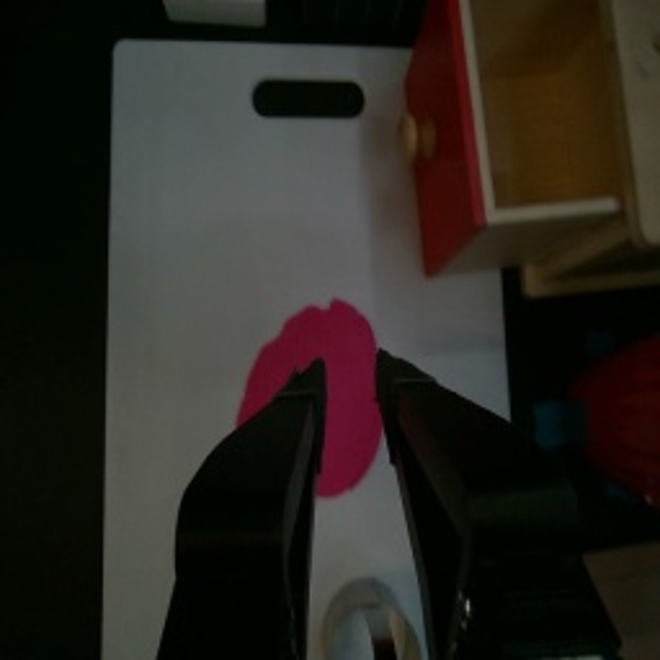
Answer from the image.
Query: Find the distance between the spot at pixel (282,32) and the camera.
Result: 32 centimetres
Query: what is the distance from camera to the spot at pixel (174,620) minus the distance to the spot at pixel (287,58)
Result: -26 centimetres
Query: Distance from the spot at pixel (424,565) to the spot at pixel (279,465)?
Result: 5 centimetres
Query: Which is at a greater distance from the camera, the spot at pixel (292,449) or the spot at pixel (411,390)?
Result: the spot at pixel (411,390)
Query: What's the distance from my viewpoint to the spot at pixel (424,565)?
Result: 10 centimetres
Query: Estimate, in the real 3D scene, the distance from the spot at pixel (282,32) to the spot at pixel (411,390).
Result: 29 centimetres
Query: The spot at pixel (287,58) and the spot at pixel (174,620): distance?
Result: 33 centimetres
